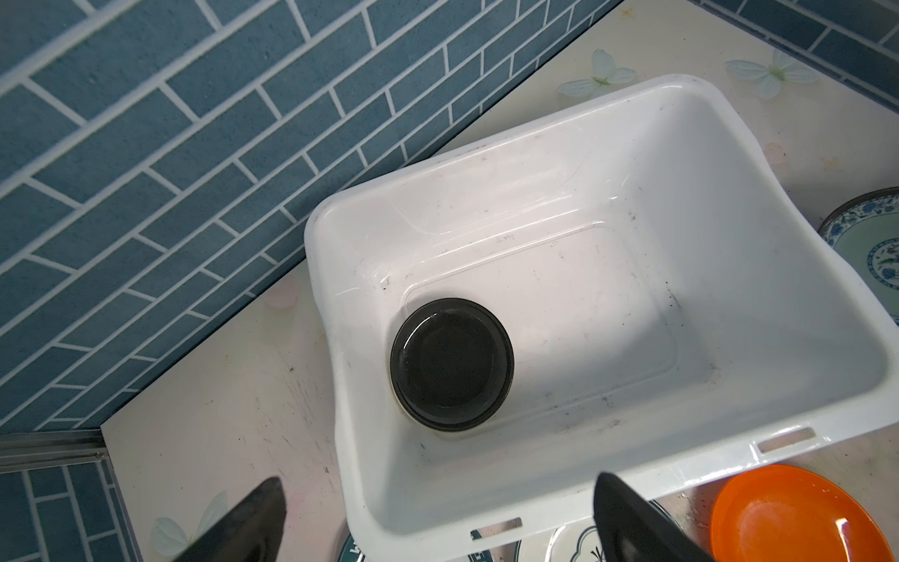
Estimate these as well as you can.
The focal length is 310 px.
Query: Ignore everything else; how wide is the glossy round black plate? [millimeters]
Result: 149
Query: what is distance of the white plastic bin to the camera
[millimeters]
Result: 371
